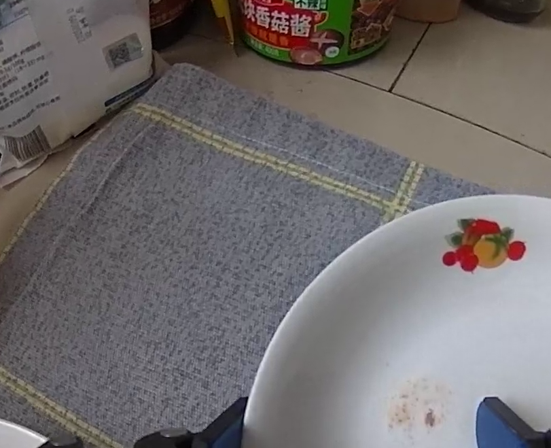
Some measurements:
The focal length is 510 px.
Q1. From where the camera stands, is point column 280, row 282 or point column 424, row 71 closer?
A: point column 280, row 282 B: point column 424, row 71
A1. A: point column 280, row 282

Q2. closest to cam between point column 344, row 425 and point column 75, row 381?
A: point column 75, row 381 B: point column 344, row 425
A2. B: point column 344, row 425

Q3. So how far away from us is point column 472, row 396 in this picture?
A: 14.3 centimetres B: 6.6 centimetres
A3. A: 14.3 centimetres

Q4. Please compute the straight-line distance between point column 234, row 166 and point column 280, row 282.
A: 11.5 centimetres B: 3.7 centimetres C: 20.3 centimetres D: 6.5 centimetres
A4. D: 6.5 centimetres

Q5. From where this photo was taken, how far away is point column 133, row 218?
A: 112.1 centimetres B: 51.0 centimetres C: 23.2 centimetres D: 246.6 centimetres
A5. C: 23.2 centimetres

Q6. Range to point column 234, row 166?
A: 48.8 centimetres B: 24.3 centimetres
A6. B: 24.3 centimetres

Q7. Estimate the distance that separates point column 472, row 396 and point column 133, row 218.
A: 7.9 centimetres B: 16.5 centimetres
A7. B: 16.5 centimetres

